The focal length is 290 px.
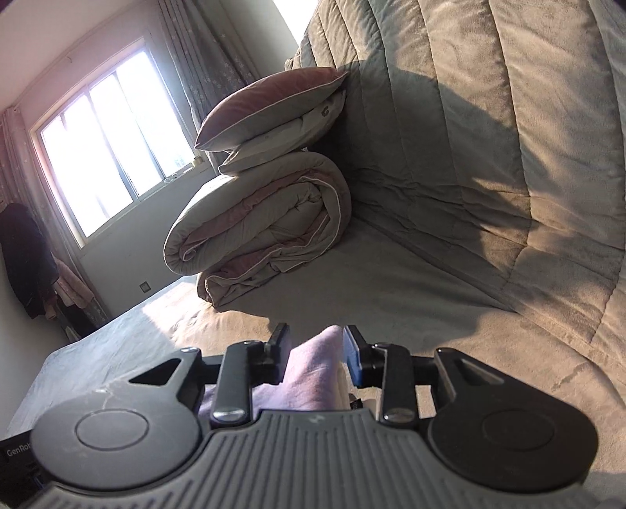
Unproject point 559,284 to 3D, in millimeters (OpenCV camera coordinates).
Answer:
(261, 26, 229)

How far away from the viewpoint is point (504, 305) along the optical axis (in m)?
0.294

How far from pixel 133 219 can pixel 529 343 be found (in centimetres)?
253.3

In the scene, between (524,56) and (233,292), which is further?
(233,292)

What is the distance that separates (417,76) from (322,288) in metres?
0.432

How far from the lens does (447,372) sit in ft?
0.231

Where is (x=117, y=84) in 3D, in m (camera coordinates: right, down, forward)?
(-1.706, -1.525, 1.744)

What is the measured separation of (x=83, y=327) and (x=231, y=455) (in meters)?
2.880

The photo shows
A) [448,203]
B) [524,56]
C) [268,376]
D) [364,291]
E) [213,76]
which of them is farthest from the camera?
[213,76]

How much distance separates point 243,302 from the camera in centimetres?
70.5

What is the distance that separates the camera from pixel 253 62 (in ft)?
5.998

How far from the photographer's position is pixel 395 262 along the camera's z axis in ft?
1.683

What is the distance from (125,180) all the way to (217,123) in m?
1.995

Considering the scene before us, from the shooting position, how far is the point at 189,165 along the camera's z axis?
6.925 ft

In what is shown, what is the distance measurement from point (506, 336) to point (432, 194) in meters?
0.288

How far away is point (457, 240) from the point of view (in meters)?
0.401

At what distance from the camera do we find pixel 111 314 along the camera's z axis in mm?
2151

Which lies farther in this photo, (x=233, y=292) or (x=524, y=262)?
(x=233, y=292)

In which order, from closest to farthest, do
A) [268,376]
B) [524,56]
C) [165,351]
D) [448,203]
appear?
[268,376] → [524,56] → [448,203] → [165,351]

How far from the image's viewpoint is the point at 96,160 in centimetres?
189.7

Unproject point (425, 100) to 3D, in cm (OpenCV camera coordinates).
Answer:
(17.6, -25.6, 39.2)

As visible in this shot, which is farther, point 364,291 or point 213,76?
point 213,76

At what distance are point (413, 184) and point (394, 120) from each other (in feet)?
0.428
